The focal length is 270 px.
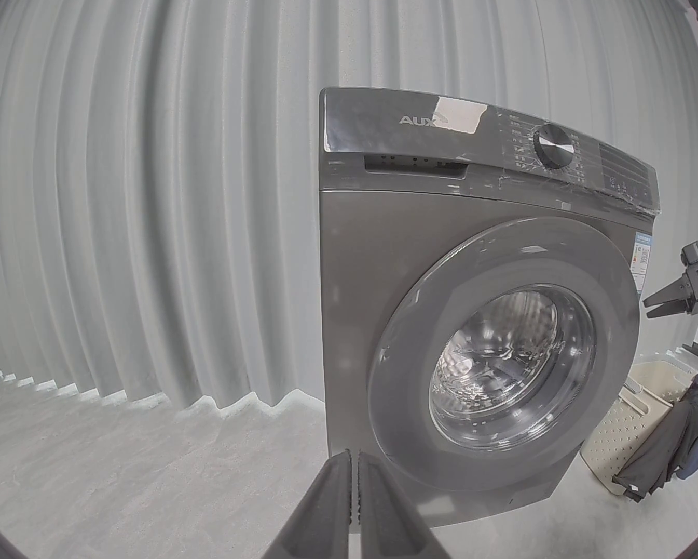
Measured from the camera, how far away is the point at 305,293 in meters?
0.883

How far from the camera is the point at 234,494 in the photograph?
566 millimetres

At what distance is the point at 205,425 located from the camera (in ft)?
2.697

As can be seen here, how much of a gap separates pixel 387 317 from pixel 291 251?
586mm

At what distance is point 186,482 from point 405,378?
0.754 meters

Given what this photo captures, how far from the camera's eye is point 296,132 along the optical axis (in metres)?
0.775

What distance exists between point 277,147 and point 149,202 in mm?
452

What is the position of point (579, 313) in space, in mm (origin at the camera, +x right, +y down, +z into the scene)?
(373, 45, 351)

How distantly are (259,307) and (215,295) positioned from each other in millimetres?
164

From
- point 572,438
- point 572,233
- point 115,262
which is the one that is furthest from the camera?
point 115,262

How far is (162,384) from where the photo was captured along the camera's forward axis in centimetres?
88.0

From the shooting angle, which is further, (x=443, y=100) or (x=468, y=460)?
(x=468, y=460)

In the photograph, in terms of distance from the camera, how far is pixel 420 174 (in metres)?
0.302

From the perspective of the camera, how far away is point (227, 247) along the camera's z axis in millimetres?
857

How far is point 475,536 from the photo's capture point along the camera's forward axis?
1.437 feet

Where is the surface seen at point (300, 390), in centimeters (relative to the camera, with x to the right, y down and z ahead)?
(-19.4, 43.6, 100.2)

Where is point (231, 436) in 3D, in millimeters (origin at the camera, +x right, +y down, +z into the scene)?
(-407, 530, 787)

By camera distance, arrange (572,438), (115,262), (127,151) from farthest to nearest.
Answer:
(115,262), (127,151), (572,438)

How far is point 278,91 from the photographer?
764 millimetres

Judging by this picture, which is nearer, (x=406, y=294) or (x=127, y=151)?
(x=406, y=294)

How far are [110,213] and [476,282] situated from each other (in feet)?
3.663

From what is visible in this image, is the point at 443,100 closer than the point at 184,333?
Yes

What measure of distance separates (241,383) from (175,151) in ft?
2.801
